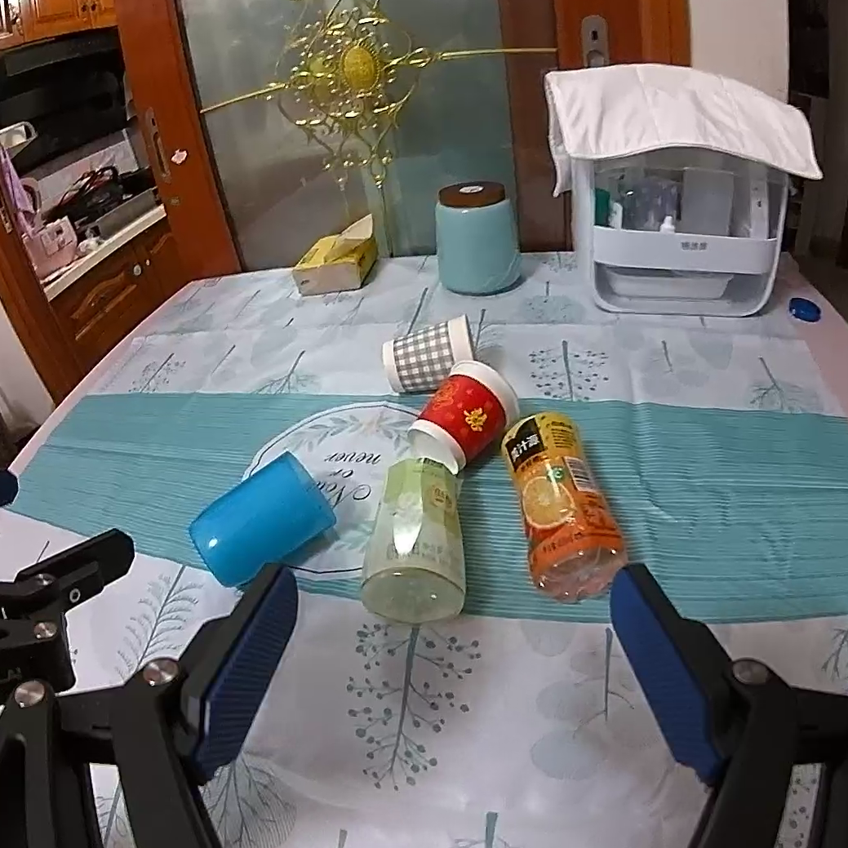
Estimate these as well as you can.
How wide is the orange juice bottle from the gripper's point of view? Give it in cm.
My estimate is 5.5 centimeters.
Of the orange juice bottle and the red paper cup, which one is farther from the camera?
It would be the red paper cup.
